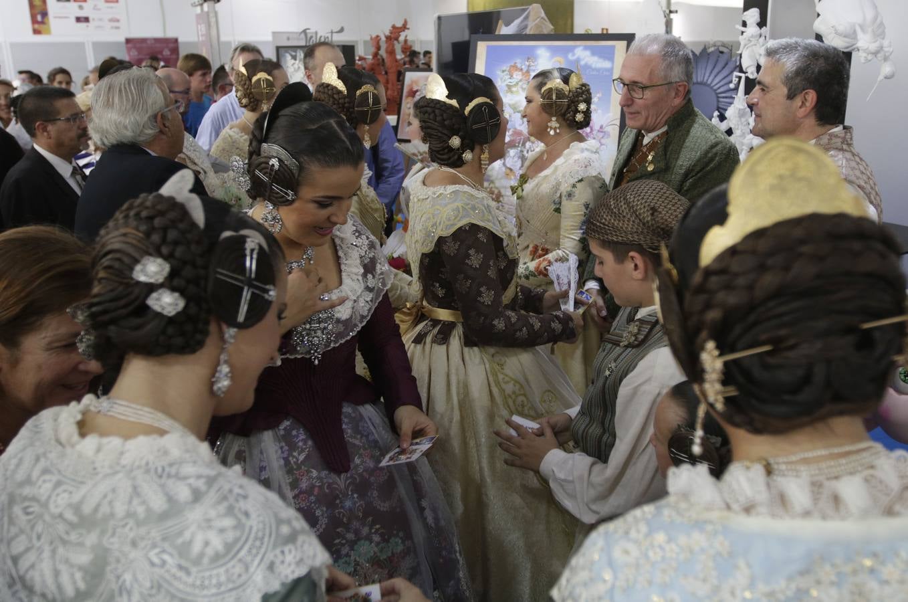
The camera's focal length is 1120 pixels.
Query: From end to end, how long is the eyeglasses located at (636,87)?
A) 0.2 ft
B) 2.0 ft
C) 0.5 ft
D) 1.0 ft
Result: C
